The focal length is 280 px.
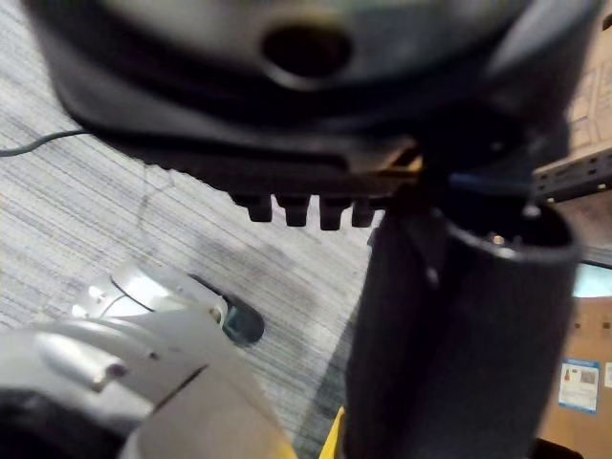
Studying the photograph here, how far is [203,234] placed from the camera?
0.555 metres

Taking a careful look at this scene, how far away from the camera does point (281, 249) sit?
24.33 inches

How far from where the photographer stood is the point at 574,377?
0.370m

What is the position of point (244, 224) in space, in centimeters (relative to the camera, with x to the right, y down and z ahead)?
(-15.2, -4.8, 59.0)

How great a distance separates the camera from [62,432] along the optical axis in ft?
0.200

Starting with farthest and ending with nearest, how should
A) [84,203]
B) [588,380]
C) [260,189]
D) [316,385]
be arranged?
[316,385], [84,203], [588,380], [260,189]

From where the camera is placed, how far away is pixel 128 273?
0.878 ft

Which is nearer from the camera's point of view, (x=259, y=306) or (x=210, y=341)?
(x=210, y=341)

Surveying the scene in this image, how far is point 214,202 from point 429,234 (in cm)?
57.5

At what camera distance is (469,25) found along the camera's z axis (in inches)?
1.47

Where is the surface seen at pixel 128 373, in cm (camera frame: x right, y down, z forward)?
(-5.7, 3.7, 8.6)

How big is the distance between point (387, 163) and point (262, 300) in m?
0.562

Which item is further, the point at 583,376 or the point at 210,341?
the point at 583,376

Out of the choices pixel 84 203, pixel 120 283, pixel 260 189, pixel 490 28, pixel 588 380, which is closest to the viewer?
pixel 490 28

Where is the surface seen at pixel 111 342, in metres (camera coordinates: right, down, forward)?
(-0.071, 0.033, 0.099)

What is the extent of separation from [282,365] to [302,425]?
0.427 feet

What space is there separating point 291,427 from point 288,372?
0.356ft

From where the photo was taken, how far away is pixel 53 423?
0.061 m

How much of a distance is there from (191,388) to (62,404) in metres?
0.038

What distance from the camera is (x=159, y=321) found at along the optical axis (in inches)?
5.91

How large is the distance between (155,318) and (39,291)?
1.530ft

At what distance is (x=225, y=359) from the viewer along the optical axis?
5.85 inches

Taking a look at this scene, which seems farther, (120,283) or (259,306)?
(259,306)
